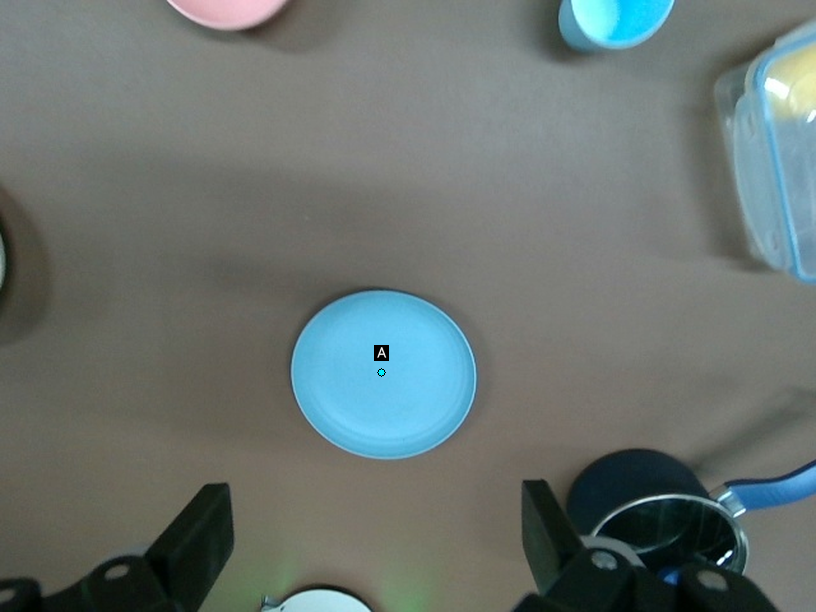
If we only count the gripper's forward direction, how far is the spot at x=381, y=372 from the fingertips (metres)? 0.387
